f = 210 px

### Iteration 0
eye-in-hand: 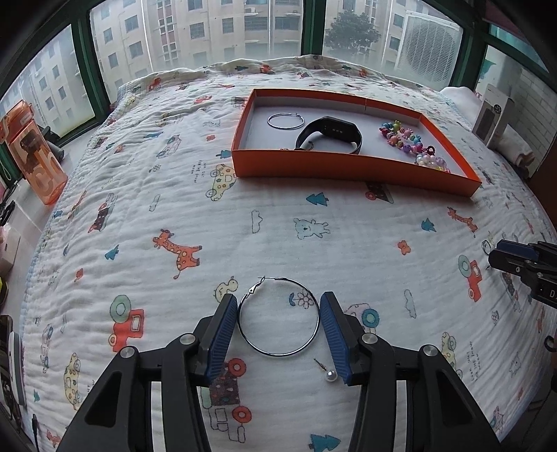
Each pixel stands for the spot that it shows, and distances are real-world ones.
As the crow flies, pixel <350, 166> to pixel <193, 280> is 16.2cm.
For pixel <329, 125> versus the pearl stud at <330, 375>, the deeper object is pixel <329, 125>.
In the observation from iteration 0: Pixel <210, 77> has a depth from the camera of 37.9cm.

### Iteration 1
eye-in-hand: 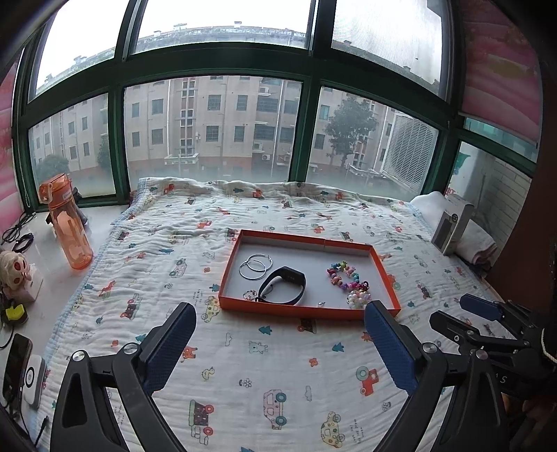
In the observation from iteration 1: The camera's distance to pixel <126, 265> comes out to 35.1cm.
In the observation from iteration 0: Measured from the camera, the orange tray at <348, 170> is 18.5cm away.
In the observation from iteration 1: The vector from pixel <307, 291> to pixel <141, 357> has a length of 32.7cm.
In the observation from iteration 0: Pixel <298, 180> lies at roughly 19.2cm from the camera.
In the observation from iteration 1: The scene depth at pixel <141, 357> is 6.1cm.
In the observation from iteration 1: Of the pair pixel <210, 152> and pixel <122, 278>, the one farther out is pixel <210, 152>.
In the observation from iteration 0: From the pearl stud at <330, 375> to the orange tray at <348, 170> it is 16.8cm.
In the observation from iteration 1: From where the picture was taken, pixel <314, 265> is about 43.2cm away.
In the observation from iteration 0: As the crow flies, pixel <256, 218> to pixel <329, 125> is 15.3cm.
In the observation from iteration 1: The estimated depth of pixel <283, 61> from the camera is 43.4cm.
